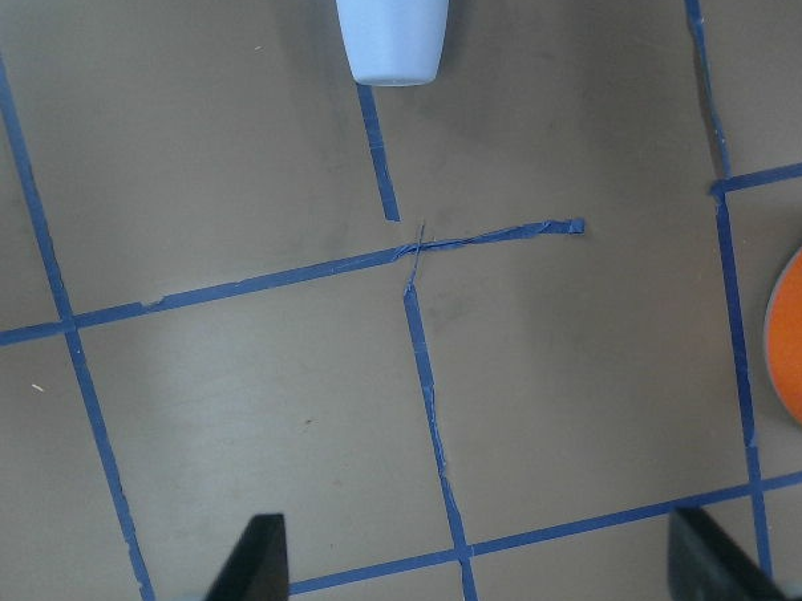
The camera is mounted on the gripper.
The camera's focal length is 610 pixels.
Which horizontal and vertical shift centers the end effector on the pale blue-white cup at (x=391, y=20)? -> The lateral and vertical move bringing the gripper in line with the pale blue-white cup at (x=391, y=20) is 3.5 centimetres to the left and 20.6 centimetres up.
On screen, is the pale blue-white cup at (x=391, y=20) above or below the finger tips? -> The pale blue-white cup at (x=391, y=20) appears above the finger tips in the photo.
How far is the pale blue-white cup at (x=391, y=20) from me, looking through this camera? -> The pale blue-white cup at (x=391, y=20) is at a depth of 36.8 centimetres.
